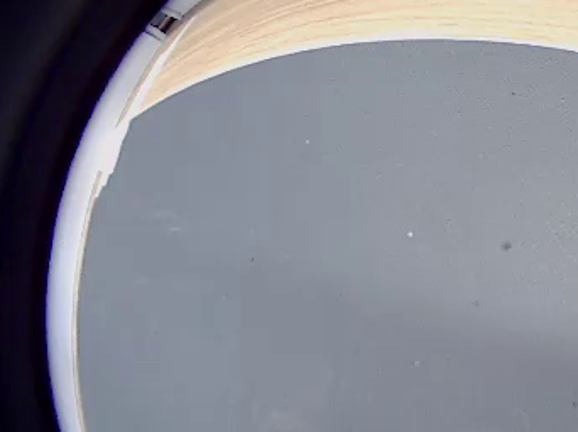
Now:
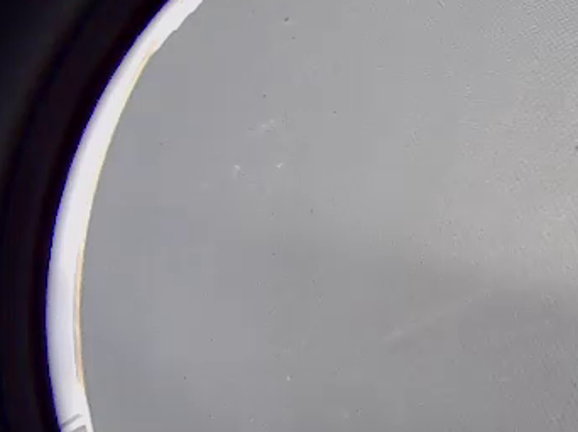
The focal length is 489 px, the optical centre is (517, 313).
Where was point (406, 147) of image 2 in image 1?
out of view
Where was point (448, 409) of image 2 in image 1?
out of view
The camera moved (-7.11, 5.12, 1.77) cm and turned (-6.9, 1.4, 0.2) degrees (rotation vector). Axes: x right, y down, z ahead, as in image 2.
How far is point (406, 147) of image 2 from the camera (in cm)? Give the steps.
Match in image 1: out of view, so can't triangulate
Depth by eye ~ 7.6 cm
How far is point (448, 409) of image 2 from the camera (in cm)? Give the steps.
Match in image 1: out of view, so can't triangulate
Depth by eye ~ 7.8 cm
